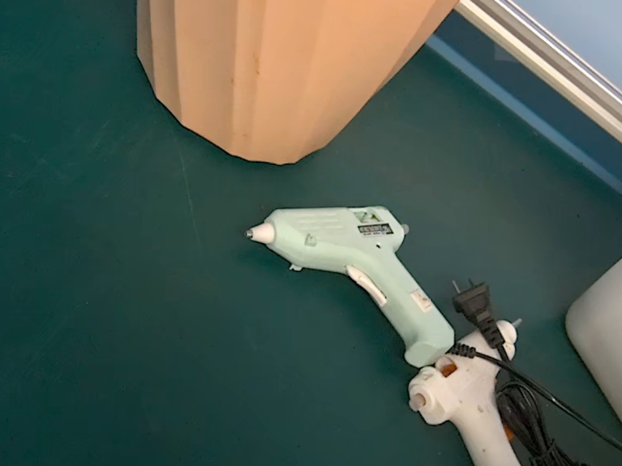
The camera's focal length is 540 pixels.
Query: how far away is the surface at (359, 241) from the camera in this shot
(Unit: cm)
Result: Roughly 33.1 centimetres.
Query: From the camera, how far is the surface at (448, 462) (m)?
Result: Roughly 0.309 metres.
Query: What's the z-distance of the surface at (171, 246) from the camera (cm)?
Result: Roughly 30.4 centimetres.
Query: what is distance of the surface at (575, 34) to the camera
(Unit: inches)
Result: Roughly 21.4 inches.
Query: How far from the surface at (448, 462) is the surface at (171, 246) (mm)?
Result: Roughly 196 millimetres.
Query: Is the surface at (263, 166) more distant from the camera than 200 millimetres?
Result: Yes.
